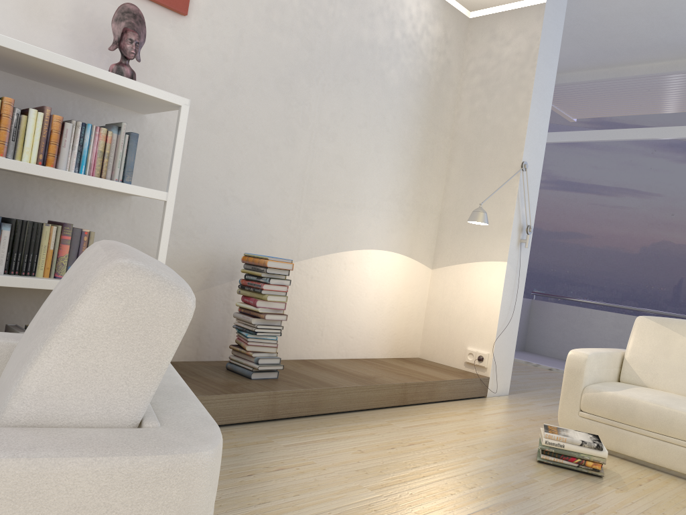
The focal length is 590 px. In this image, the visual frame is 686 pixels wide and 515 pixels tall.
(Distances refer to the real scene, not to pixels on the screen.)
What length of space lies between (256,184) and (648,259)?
30.6 ft

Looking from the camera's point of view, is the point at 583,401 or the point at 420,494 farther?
the point at 583,401

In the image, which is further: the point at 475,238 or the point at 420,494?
the point at 475,238

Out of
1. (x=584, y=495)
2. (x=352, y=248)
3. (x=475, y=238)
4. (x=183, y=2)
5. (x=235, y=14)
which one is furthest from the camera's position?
(x=475, y=238)

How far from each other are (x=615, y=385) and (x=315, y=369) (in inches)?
74.7

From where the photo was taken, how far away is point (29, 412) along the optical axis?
89 cm

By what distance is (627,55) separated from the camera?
6468 millimetres

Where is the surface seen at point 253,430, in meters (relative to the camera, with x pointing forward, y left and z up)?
(2.93, 0.44, -0.86)

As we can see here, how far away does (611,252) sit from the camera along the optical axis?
10.9m

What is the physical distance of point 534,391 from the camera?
5.37m

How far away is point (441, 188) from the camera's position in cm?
519

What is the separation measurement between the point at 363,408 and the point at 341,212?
1.44m

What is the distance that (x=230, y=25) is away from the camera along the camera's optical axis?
3.53 meters

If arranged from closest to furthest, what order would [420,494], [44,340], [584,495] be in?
[44,340], [420,494], [584,495]

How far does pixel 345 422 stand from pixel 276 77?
7.14ft

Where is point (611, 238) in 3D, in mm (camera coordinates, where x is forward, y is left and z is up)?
(10849, -4912, 349)

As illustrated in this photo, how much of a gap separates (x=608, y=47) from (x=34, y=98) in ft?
18.9

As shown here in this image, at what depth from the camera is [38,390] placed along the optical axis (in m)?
0.90

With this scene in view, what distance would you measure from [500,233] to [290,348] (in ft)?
6.39

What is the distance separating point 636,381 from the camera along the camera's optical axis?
3.95 metres

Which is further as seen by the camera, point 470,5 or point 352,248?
point 470,5

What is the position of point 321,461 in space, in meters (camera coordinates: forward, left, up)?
(2.64, 0.09, -0.91)

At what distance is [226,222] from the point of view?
3651mm
